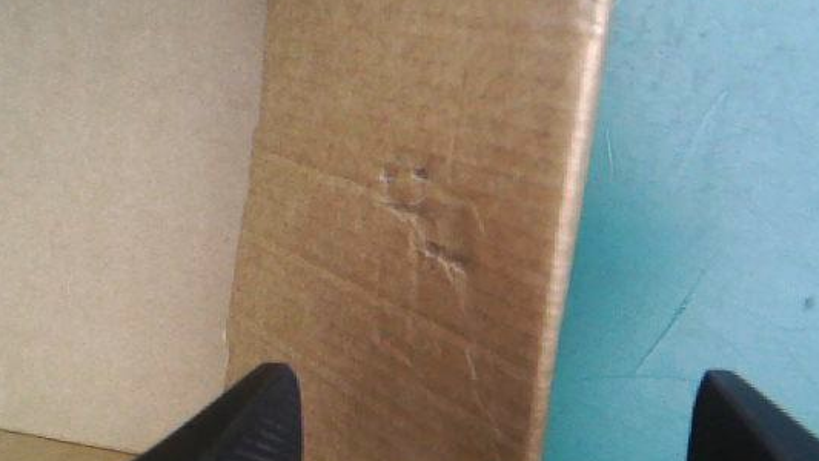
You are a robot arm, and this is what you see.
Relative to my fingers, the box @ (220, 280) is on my left.
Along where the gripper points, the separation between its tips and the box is 118 millimetres.
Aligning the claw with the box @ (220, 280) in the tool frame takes 87 millimetres left and 31 millimetres down.
